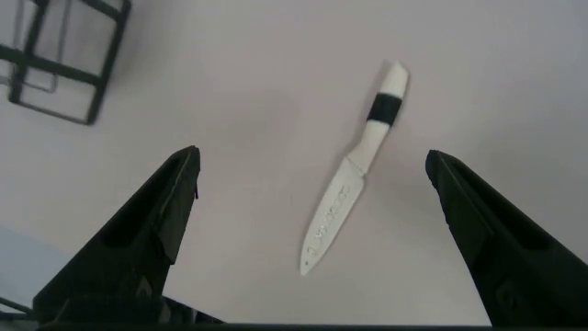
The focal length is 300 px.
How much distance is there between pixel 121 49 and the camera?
0.342 m

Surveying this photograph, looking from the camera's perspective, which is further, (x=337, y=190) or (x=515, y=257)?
(x=337, y=190)

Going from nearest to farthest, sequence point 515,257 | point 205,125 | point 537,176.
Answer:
point 515,257, point 537,176, point 205,125

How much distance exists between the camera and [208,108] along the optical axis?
313 mm

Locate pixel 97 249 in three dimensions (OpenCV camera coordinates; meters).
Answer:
(-0.047, 0.021, 0.073)

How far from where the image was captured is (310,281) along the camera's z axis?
276mm

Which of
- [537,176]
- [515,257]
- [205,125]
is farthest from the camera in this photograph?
[205,125]

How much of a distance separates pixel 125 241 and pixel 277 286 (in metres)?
0.221

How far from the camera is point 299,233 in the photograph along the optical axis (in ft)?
0.925

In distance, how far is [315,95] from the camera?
0.962ft

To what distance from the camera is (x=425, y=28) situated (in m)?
0.281

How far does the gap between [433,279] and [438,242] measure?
32mm

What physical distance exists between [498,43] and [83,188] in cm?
43.8

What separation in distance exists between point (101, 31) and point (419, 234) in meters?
0.402

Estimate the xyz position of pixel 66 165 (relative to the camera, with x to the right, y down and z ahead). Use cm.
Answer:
(-25.1, 0.2, 33.8)

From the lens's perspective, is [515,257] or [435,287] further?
[435,287]

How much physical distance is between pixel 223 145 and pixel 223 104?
0.043m

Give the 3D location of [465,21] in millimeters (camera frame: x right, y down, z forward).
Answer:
(159, -131, 275)

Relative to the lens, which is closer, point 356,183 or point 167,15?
point 356,183

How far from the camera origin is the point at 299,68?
299 mm

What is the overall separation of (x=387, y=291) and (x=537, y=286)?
21.5 cm

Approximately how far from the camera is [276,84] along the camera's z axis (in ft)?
0.991

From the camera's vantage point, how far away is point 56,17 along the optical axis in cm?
36.0
